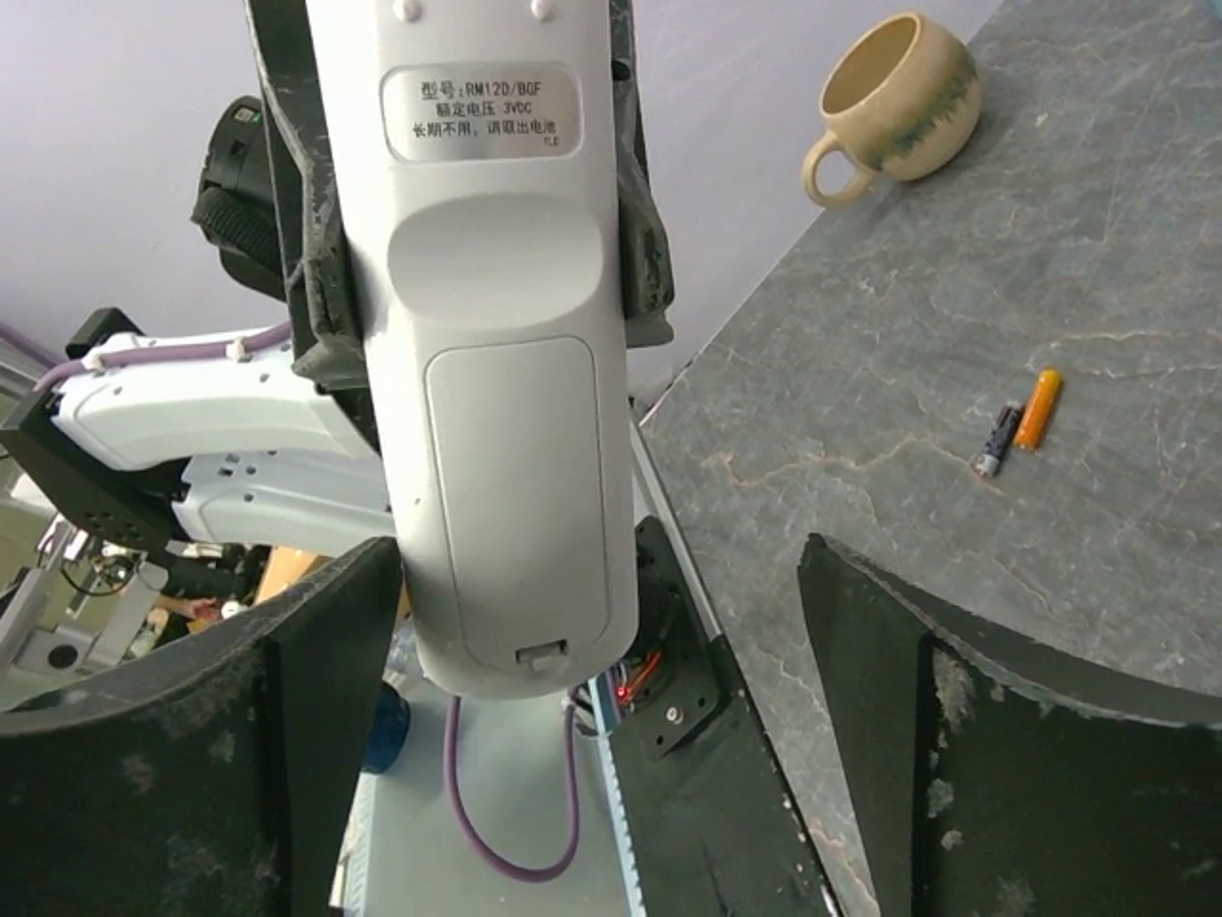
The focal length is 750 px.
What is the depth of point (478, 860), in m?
0.582
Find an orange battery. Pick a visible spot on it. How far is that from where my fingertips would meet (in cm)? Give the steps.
Where the fingertips would meet: at (596, 551), depth ≈ 14.9 cm
Orange battery: at (1045, 392), depth ≈ 37.7 cm
Ahead = object depth − fingertip depth = 37.7 − 14.9 = 22.8 cm
Right of the fingertips ≈ 22.5 cm
Down from the fingertips ≈ -5.2 cm
Total distance = √(ahead² + right² + down²) = √(22.8² + 22.5² + (-5.2)²) = 32.5 cm
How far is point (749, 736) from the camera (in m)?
0.429
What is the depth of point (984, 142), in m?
0.522
